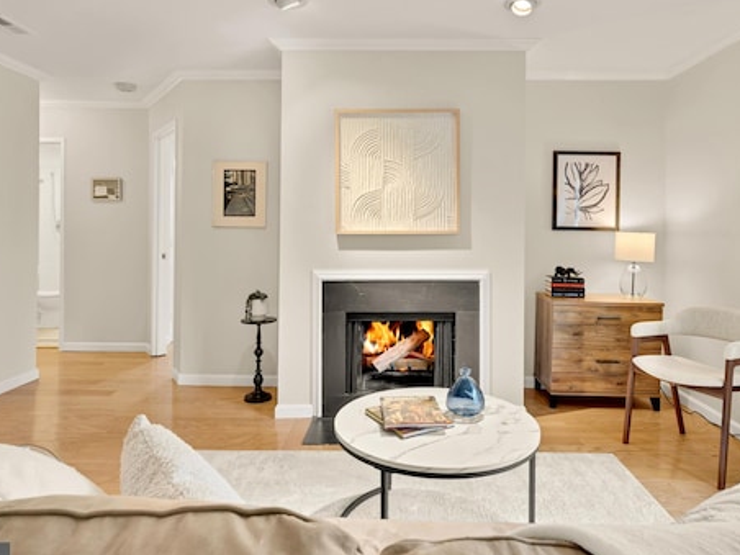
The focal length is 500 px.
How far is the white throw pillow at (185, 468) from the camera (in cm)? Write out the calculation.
Edges: (120, 491), (245, 501)
Actual size: about 21.6 cm
Size in pixels = sqrt((245 - 120)^2 + (501 - 491)^2) = 125 px
Distance from the camera = focal length * actual size / size in pixels = 500 * 21.6 / 125 = 86.4 cm
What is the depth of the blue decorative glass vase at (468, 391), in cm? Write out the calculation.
Edges: (465, 367), (465, 421)
Actual size: about 22.2 cm
Size in pixels = 421 - 367 = 54 px
Distance from the camera = focal length * actual size / size in pixels = 500 * 22.2 / 54 = 205.6 cm
